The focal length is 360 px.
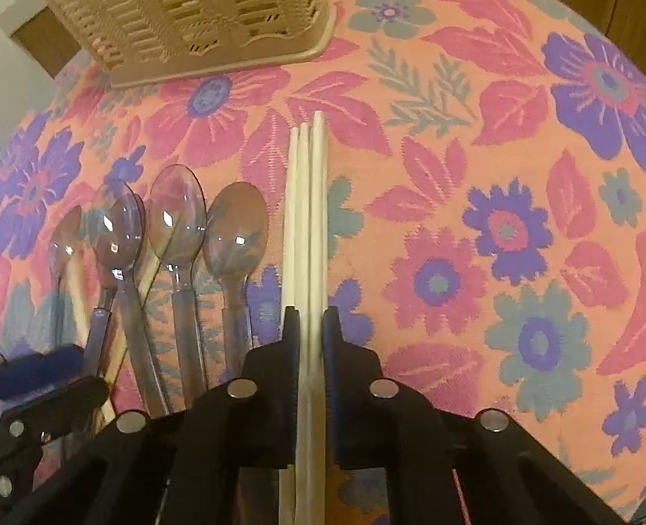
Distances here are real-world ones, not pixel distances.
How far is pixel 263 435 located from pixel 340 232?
95 mm

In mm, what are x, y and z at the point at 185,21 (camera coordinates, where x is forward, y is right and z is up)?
(166, -82, 143)

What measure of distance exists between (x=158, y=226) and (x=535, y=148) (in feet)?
0.62

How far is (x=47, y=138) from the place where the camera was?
0.23m

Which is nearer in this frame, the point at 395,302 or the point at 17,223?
the point at 395,302

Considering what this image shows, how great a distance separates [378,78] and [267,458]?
184mm

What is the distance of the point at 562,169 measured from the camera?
137mm

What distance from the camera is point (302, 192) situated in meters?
0.15

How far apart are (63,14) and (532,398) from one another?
34.6cm

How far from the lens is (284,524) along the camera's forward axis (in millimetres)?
111

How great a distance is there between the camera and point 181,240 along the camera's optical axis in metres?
0.16

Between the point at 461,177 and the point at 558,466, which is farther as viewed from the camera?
the point at 461,177

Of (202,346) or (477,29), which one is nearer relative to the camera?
(202,346)

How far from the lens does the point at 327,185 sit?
0.16 m

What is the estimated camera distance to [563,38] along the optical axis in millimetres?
163

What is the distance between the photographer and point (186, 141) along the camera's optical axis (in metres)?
0.19

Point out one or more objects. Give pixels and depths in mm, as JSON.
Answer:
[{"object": "floral tablecloth", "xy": [517, 229], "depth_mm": 134}]

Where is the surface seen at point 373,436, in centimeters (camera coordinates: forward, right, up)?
(7.3, 1.2, -3.9)
